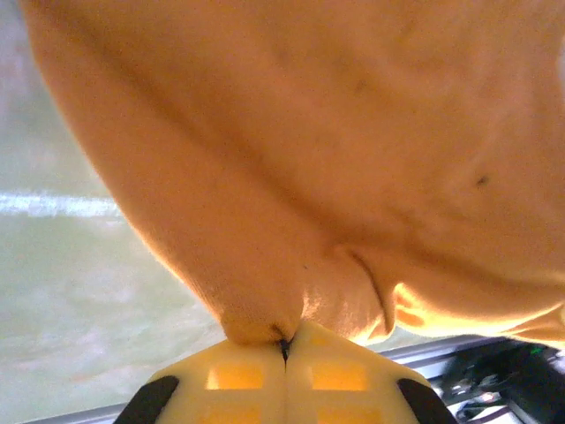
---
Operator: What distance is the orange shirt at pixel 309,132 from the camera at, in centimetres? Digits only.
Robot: 15
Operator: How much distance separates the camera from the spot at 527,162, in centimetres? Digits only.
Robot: 21
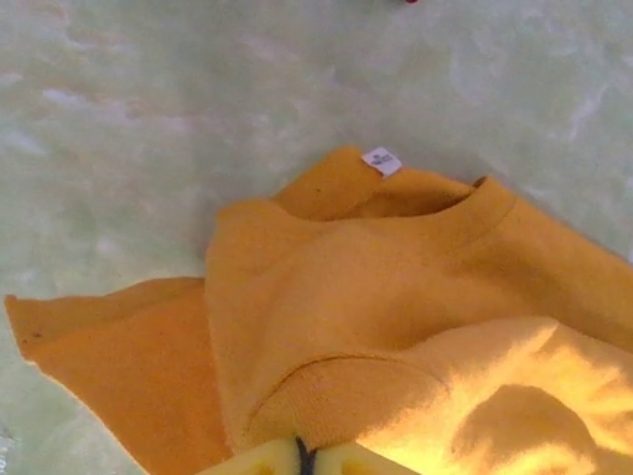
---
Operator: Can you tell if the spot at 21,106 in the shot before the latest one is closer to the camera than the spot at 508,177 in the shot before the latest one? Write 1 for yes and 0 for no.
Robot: 1
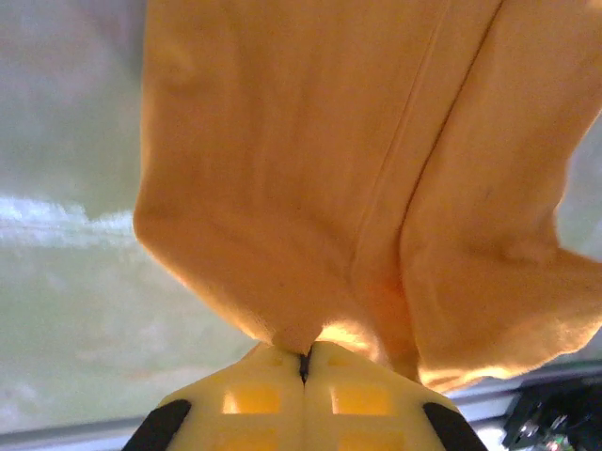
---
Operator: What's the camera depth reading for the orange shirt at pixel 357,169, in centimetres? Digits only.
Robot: 16
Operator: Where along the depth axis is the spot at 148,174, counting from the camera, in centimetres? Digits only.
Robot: 12
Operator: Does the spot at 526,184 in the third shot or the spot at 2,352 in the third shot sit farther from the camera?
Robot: spot at 526,184 in the third shot
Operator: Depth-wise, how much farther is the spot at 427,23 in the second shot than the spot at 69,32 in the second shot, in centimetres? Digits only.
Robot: 6
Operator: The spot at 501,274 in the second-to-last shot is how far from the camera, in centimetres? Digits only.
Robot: 28
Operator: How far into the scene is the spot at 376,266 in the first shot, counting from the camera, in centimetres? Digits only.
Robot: 18
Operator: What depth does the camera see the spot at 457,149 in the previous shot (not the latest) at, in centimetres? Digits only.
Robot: 31
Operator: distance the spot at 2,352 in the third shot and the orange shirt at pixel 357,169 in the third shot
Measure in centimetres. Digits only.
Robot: 15
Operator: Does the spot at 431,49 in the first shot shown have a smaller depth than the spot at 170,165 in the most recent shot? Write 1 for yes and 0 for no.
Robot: 0
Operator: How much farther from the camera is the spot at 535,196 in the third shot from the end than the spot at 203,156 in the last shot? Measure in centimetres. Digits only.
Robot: 10
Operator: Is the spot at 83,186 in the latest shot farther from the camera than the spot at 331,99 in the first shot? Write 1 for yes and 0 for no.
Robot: 0
